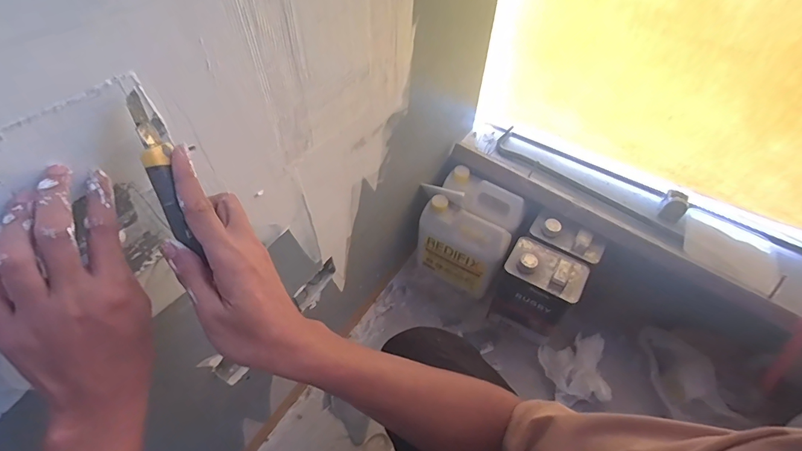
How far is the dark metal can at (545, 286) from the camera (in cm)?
87.8
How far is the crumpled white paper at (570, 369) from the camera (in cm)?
87.8
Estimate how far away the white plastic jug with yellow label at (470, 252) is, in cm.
95.2
